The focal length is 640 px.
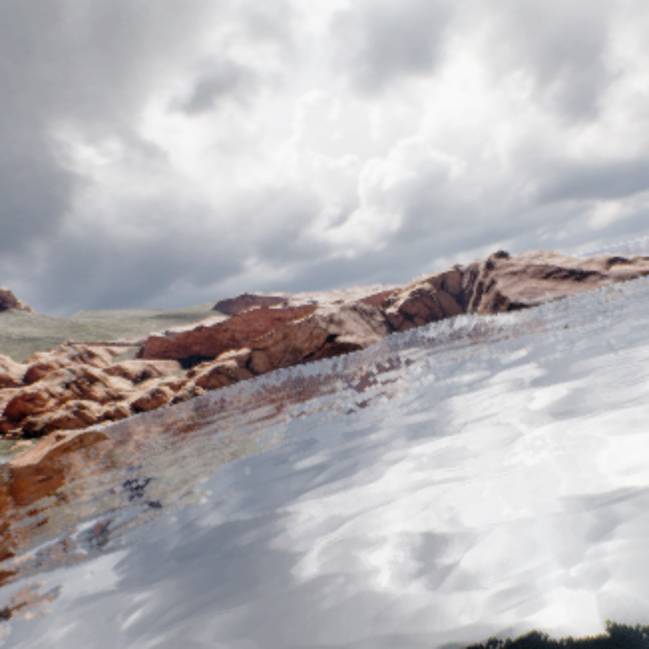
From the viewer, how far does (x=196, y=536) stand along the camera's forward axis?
93.6 feet

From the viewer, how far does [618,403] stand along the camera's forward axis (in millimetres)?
31235

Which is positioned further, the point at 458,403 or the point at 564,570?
the point at 458,403

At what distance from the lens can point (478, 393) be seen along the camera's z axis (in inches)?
1730

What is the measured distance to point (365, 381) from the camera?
67.1m

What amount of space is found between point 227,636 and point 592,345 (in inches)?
1667

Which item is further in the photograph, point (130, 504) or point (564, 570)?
point (130, 504)

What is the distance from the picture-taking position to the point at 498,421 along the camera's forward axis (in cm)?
3440

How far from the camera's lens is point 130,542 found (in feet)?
100

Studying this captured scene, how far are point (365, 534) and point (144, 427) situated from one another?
6210 cm

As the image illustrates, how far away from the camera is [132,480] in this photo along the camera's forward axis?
46460mm

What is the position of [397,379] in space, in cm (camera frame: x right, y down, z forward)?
(721, 552, 6206)

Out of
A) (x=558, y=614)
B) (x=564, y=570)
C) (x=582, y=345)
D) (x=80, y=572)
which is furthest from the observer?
(x=582, y=345)

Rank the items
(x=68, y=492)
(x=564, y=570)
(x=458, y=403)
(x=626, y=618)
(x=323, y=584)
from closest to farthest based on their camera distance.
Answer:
(x=626, y=618) → (x=564, y=570) → (x=323, y=584) → (x=458, y=403) → (x=68, y=492)

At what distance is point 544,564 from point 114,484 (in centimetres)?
3729

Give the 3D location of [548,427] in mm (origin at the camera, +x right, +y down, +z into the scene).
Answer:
(11130, 5080, 30298)

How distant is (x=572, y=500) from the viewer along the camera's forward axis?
20427mm

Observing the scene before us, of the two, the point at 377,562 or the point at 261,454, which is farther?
the point at 261,454

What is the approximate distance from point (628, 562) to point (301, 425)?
36.6 metres

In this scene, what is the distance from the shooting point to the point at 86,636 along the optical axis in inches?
818

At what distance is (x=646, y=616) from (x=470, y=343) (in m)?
64.4

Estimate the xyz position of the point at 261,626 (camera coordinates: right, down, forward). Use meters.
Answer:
(-1.86, 8.85, 17.83)

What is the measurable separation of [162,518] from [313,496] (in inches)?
357
